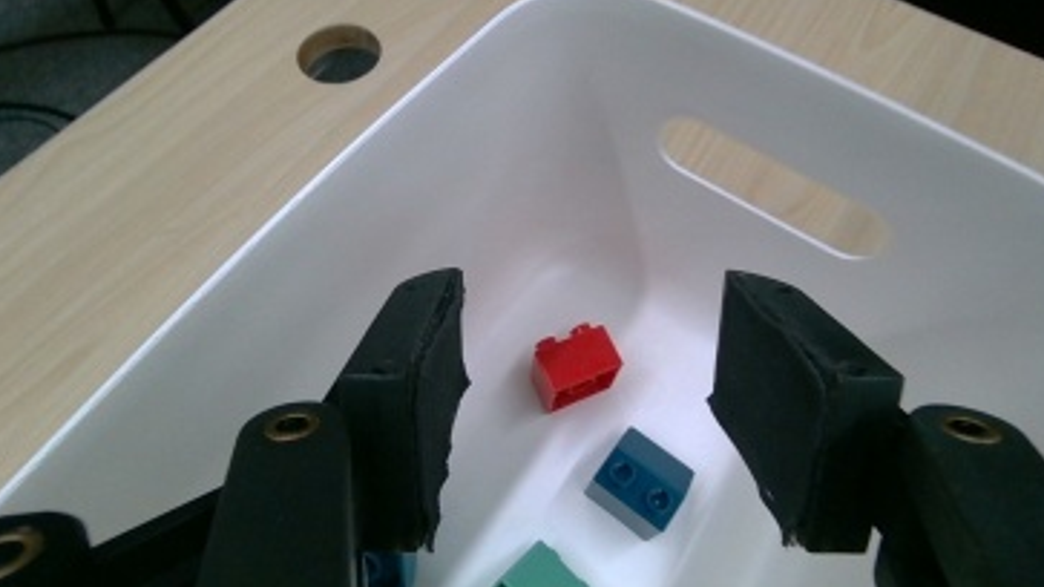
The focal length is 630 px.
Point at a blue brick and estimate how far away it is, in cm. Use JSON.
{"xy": [639, 481], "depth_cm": 23.3}
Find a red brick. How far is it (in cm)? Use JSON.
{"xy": [576, 363], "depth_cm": 25.2}
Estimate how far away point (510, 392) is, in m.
0.274
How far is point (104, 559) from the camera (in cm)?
6.4
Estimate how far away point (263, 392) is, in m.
0.173
